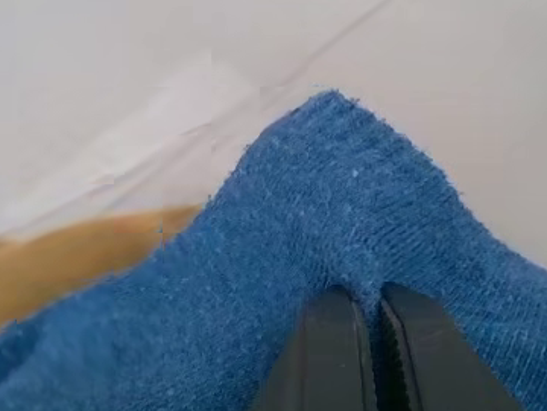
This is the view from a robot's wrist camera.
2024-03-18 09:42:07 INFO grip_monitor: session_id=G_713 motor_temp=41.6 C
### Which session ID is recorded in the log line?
The recorded session ID is G_713.

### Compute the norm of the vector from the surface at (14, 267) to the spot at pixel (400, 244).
4.1 in

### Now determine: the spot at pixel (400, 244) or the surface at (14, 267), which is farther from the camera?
the surface at (14, 267)

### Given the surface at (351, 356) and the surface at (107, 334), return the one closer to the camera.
the surface at (351, 356)

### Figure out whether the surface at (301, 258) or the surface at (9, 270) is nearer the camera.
the surface at (301, 258)

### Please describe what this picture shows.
The picture shows a dark two-fingered gripper at a piece of blue fabric, with a pale surface and a blurry yellowish-brown area behind it.

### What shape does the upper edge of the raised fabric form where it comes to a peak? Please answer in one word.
Triangle

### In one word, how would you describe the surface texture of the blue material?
Fuzzy

